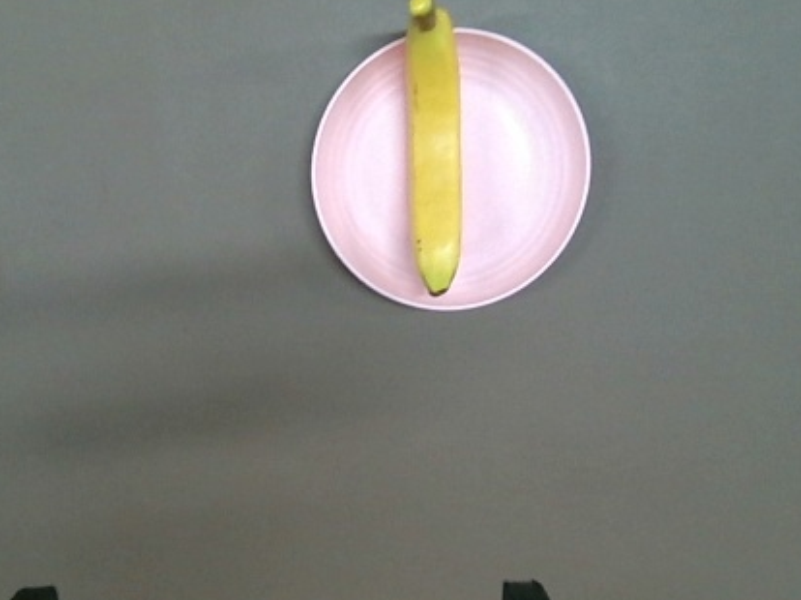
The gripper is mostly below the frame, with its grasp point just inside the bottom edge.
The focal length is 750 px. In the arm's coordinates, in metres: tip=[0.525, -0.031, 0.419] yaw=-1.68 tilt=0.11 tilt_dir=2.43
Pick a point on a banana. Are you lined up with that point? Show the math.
Banana: pixel (432, 144)
Spot straight below the gripper: (346, 286)
Gap right in the picture: about 0.059 m
Gap up in the picture: about 0.105 m
Picture right, in the arm's axes = (cos(yaw), sin(yaw)) = (cos(-1.68), sin(-1.68)) = (-0.109, -0.994)
Picture up, in the arm's axes = (-sin(yaw), cos(yaw)) = (0.994, -0.109)
Move = gap right * picture right + gap up * picture up = 0.059 * (-0.109, -0.994) + 0.105 * (0.994, -0.109) = (0.098, -0.070) m
New position = tip + move = (0.525, -0.031) + (0.098, -0.070) = (0.623, -0.101) m
Length of the move = sqrt(0.098^2 + (-0.070)^2) = 0.120 m
Lined up (within 0.02 m)? 0.120 >= 0.02, so no
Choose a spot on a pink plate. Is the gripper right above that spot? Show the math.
Pink plate: pixel (531, 163)
Spot straight below the gripper: (346, 286)
Gap right in the picture: about 0.134 m
Gap up in the picture: about 0.092 m
Picture right, in the arm's axes = (cos(yaw), sin(yaw)) = (cos(-1.68), sin(-1.68)) = (-0.109, -0.994)
Picture up, in the arm's axes = (-sin(yaw), cos(yaw)) = (0.994, -0.109)
Move = gap right * picture right + gap up * picture up = 0.134 * (-0.109, -0.994) + 0.092 * (0.994, -0.109) = (0.077, -0.143) m
New position = tip + move = (0.525, -0.031) + (0.077, -0.143) = (0.602, -0.174) m
Length of the move = sqrt(0.077^2 + (-0.143)^2) = 0.162 m
Lined up (within 0.02 m)? 0.162 >= 0.02, so no
